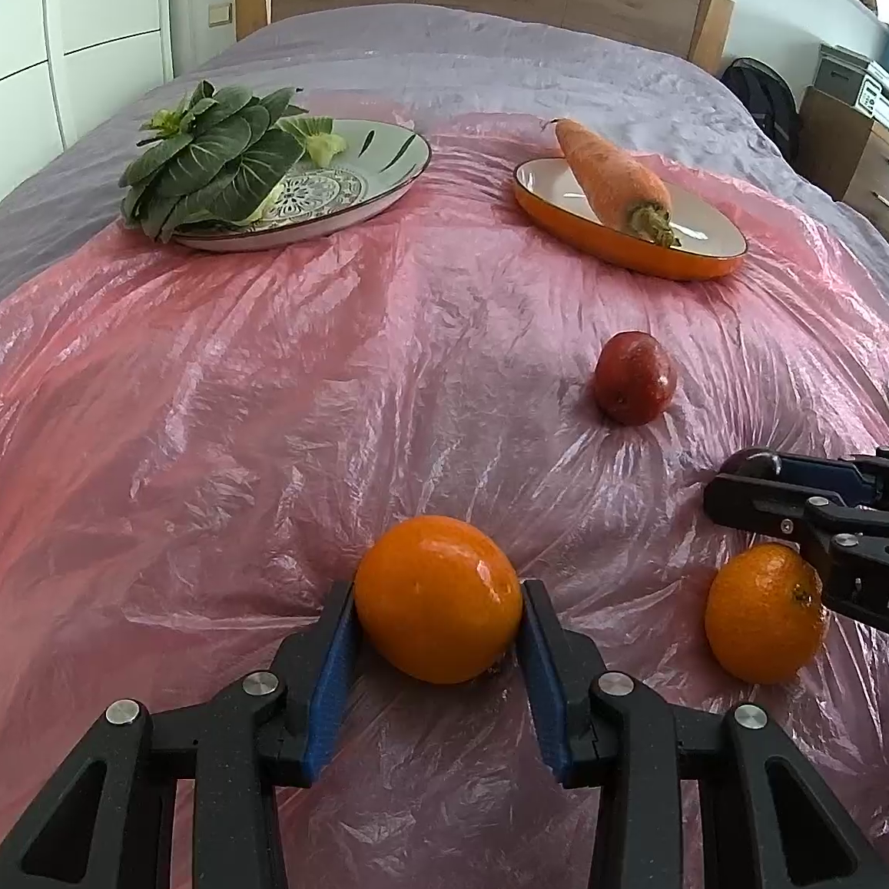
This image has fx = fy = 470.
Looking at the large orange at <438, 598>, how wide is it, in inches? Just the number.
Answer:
1.6
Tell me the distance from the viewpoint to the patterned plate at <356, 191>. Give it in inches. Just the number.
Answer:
10.9
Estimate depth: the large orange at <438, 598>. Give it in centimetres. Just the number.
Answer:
9.8
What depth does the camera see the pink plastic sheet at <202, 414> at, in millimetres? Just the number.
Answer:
137
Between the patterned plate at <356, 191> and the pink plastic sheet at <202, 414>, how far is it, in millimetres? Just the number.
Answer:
223
